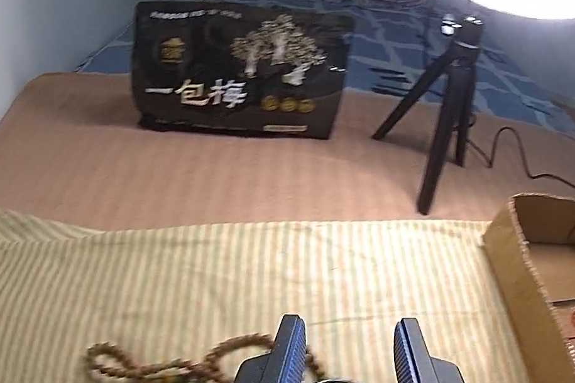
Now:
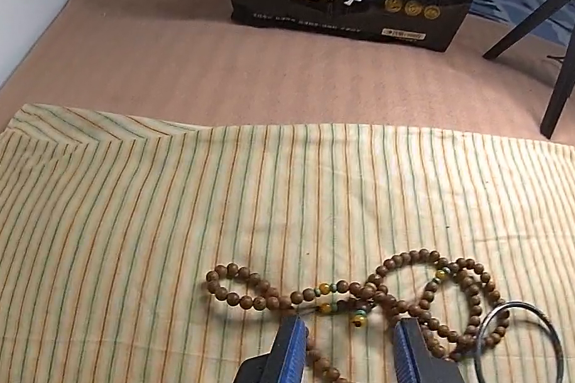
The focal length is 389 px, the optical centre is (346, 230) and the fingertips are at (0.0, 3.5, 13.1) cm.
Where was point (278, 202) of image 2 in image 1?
[145, 294]
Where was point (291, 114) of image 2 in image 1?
[170, 216]
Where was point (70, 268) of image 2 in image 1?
[2, 337]
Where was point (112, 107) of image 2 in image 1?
[37, 210]
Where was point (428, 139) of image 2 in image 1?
[283, 232]
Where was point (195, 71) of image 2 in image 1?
[103, 176]
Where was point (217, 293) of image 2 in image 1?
[94, 364]
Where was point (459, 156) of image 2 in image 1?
[310, 246]
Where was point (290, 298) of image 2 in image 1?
[141, 370]
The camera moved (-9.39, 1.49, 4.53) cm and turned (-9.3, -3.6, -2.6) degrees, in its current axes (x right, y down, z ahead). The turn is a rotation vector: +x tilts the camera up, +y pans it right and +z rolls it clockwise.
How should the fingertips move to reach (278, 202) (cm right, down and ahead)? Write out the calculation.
In image 1: (145, 294)
Lens distortion: too large to triangulate
Estimated depth ≈ 22.6 cm
Right of the camera = (x − centre x) × depth / focal length = (278 − 346) × 22.6 / 389 = -4.0 cm
Down from the camera = (y − centre y) × depth / focal length = (202 − 230) × 22.6 / 389 = -1.6 cm
Offset = (right, down, depth) − fingertips = (-4.0, -1.6, 22.6) − (0.0, 3.5, 13.1) = (-4.0, -5.1, 9.5) cm
Would the fingertips close on that exact spot? no
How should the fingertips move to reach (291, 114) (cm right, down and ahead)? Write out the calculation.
In image 1: (170, 216)
Lens distortion: too large to triangulate
Estimated depth ≈ 27.3 cm
Right of the camera ≈ -4.1 cm
Down from the camera ≈ -8.5 cm
Offset = (right, down, depth) − fingertips = (-4.1, -8.5, 27.3) − (0.0, 3.5, 13.1) = (-4.1, -12.0, 14.2) cm
Would the fingertips close on that exact spot? no
